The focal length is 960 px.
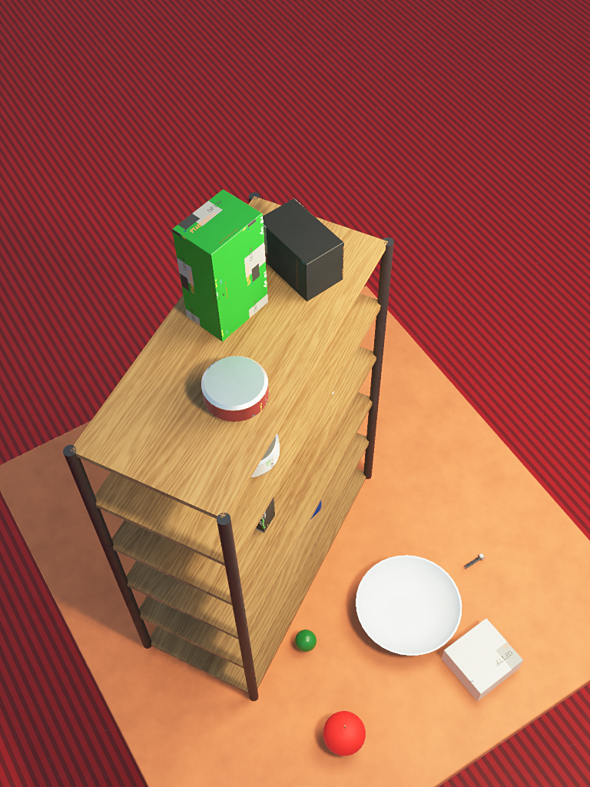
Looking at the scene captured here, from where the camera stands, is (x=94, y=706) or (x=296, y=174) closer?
(x=94, y=706)

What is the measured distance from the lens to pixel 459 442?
6.574ft

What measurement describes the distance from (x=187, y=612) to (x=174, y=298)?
1.716 meters

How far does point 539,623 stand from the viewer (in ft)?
5.831

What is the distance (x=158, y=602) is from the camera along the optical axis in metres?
1.661

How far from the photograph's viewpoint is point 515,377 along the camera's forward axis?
2882 mm

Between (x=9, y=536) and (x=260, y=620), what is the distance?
120.6 cm

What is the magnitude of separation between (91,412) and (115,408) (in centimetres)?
163.7

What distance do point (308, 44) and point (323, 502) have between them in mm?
2591

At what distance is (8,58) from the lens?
3.807 metres

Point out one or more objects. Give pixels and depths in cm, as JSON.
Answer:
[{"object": "can", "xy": [235, 389], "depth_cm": 121.5}]

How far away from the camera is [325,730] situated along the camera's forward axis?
162.6cm

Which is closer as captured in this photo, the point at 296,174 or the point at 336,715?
the point at 336,715

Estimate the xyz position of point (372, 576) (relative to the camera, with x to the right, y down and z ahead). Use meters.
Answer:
(0.144, 0.342, 1.797)

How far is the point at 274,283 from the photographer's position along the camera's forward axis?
4.461 feet

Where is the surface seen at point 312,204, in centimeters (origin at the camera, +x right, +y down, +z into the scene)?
(5.9, -64.8, 331.2)

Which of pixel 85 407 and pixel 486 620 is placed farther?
pixel 85 407

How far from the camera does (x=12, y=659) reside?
7.930ft
